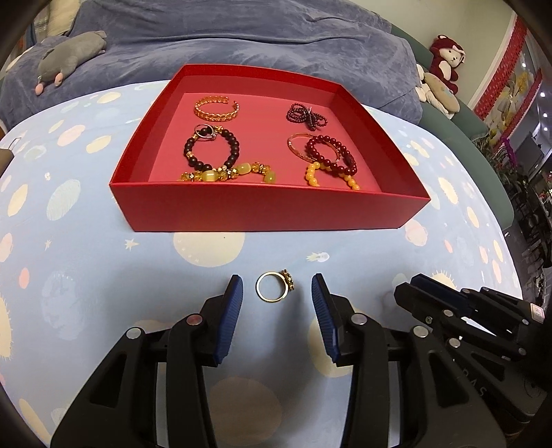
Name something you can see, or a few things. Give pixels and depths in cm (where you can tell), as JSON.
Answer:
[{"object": "red open box", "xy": [262, 210], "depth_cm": 13.1}, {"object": "dark red bead bracelet", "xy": [330, 153]}, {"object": "red plush", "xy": [447, 59]}, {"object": "grey plush", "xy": [72, 57]}, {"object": "gold ring", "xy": [274, 287]}, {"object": "gold bangle", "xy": [216, 108]}]

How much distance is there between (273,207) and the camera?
129mm

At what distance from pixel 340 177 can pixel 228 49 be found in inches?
29.80

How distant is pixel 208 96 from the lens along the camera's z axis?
25.2 cm

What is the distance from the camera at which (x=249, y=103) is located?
259 mm

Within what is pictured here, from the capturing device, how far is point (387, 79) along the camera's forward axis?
80.8 cm

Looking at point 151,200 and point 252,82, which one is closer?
point 151,200

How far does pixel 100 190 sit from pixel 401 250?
0.28 metres

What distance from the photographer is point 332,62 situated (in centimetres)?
71.6

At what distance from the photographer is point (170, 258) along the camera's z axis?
0.13 m

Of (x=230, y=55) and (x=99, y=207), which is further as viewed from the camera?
(x=230, y=55)

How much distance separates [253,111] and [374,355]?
278 millimetres

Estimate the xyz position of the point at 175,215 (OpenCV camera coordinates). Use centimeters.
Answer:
(-6.2, -0.5, 12.0)

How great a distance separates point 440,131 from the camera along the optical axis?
2.646ft

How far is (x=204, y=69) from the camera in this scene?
0.736ft

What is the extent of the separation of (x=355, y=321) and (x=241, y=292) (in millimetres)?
66

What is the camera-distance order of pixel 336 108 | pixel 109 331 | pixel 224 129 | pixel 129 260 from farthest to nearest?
pixel 336 108 > pixel 224 129 > pixel 129 260 > pixel 109 331

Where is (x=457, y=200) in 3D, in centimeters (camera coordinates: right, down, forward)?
(33.3, -4.3, 28.4)
